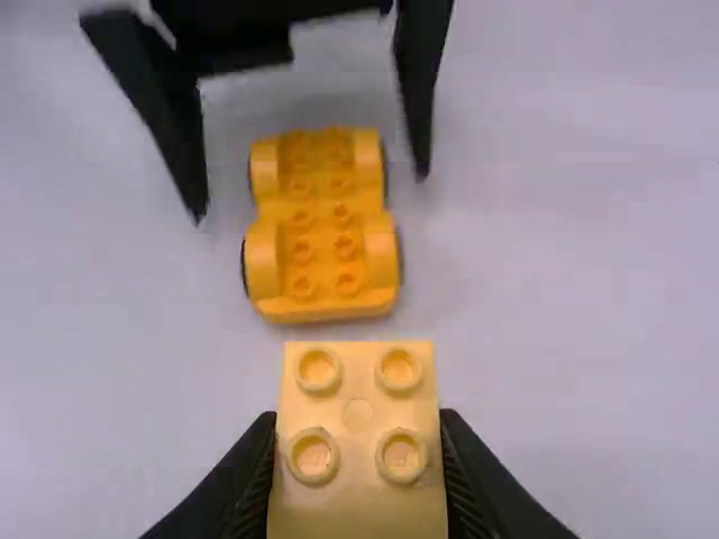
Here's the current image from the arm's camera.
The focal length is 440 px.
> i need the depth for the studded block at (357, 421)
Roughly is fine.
~9 cm
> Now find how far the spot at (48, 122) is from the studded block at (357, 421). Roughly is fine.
~27 cm
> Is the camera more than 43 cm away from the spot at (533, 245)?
nope
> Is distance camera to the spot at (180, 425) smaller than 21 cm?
yep
